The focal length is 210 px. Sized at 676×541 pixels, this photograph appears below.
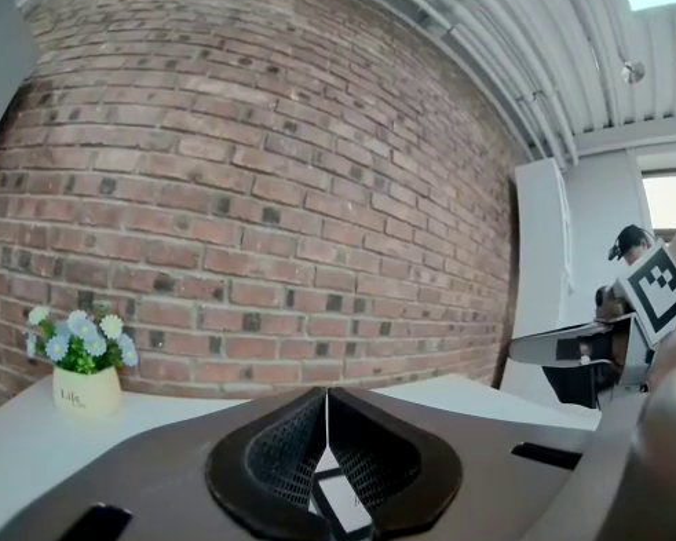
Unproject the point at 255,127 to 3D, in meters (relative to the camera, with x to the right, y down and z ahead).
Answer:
(-0.182, -0.332, 0.409)

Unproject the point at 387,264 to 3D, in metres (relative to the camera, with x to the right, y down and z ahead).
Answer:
(0.139, -0.016, 0.581)

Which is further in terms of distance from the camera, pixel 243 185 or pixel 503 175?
pixel 503 175

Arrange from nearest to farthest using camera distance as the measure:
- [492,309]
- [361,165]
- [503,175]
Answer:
1. [361,165]
2. [492,309]
3. [503,175]

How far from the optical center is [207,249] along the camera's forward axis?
14.39 inches

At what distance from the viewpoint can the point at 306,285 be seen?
467mm

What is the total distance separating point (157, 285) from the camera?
0.317 meters

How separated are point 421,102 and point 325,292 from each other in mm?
839

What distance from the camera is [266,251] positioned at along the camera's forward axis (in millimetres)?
424

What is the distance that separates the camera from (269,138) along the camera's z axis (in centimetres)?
42.5

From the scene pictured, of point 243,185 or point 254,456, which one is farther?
point 243,185

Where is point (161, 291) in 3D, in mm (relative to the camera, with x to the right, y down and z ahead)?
(-336, 35, 320)

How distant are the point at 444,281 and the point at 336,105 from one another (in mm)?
658

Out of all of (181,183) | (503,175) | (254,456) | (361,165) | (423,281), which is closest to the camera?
(254,456)

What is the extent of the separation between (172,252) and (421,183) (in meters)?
0.728

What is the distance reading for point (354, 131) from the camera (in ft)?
1.759

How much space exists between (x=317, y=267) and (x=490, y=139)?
135.0cm

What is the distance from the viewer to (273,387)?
1.370ft

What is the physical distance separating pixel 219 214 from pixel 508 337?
61.22 inches

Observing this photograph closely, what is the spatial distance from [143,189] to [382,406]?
50.8 cm

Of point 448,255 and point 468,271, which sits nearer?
point 448,255

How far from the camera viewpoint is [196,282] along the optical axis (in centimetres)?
35.4

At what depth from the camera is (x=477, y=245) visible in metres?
0.835
